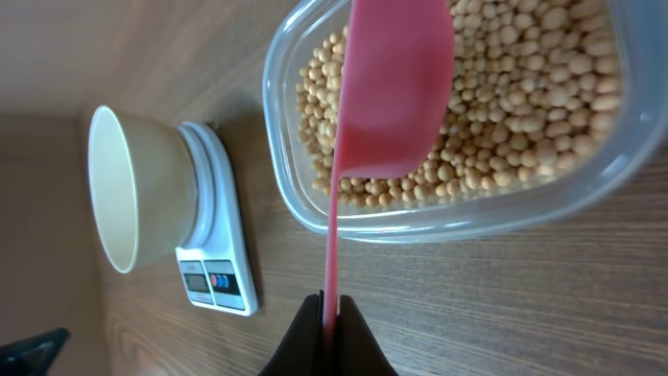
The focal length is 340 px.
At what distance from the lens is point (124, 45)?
0.60m

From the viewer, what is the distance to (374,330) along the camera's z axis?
246 millimetres

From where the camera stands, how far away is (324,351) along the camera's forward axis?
0.234 feet

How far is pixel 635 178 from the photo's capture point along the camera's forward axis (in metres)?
0.14

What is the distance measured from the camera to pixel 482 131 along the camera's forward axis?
0.15 m

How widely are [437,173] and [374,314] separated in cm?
13.2

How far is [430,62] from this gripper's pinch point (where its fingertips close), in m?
0.08

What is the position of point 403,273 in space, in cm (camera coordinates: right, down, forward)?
(4.8, 5.7, 22.4)

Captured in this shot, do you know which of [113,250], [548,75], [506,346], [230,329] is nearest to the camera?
[548,75]

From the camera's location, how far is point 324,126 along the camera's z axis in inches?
6.99

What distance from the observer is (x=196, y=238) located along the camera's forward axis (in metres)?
0.36

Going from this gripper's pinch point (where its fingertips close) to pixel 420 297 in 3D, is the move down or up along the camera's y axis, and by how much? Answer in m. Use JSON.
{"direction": "down", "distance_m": 0.035}

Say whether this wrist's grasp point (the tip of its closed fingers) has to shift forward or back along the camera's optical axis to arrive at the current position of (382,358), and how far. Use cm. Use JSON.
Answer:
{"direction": "back", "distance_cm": 3.4}

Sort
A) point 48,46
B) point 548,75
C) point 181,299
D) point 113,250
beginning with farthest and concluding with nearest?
point 48,46 → point 181,299 → point 113,250 → point 548,75

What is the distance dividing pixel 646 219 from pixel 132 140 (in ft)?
1.12

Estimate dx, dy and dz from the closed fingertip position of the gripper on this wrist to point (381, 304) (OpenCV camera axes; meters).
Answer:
(0.036, 0.048, 0.144)

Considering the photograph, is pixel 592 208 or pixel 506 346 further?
pixel 506 346

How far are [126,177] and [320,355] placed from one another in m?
0.42

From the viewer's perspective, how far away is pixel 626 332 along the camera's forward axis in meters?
0.15

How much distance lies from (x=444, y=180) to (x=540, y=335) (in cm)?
9.6

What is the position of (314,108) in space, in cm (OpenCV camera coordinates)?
(-0.8, -4.2, 17.8)

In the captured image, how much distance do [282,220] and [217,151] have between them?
0.10 metres

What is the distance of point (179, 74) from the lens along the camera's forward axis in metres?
0.44

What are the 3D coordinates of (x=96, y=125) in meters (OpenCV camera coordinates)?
(-0.251, -0.066, 0.360)

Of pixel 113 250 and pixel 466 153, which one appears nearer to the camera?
pixel 466 153

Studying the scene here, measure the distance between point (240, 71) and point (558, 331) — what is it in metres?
0.33

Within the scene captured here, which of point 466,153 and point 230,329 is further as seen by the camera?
point 230,329
